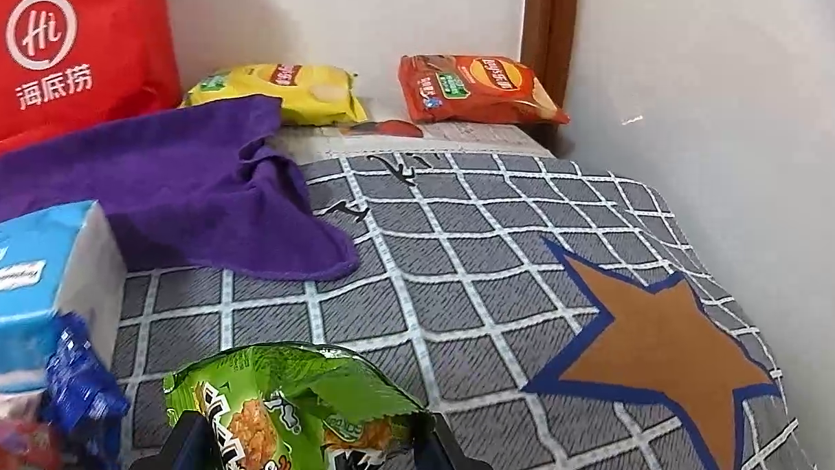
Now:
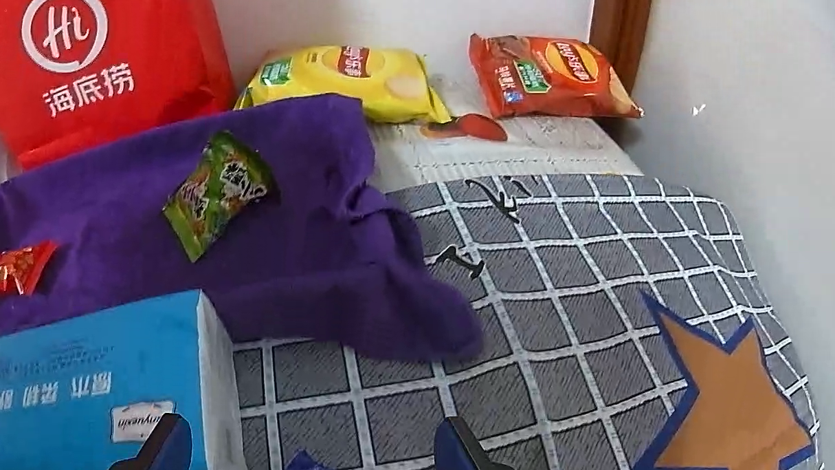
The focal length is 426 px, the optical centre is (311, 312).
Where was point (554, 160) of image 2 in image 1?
[464, 148]
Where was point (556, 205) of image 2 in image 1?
[456, 175]
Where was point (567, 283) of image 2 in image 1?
[458, 229]
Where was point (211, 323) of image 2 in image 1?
[100, 229]
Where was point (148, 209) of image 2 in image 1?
[86, 185]
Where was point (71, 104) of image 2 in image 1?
[38, 98]
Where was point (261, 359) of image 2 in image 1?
[148, 283]
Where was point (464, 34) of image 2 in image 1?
[397, 57]
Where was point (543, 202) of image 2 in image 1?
[443, 172]
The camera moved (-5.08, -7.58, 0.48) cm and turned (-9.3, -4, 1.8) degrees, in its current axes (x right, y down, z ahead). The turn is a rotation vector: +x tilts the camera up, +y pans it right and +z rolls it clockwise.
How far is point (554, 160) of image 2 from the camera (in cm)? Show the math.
In image 1: (464, 148)
Lens distortion: too large to triangulate
Depth by eye ≈ 30.6 cm
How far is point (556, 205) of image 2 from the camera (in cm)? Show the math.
In image 1: (456, 175)
Lens distortion: too large to triangulate
Depth by eye ≈ 26.2 cm
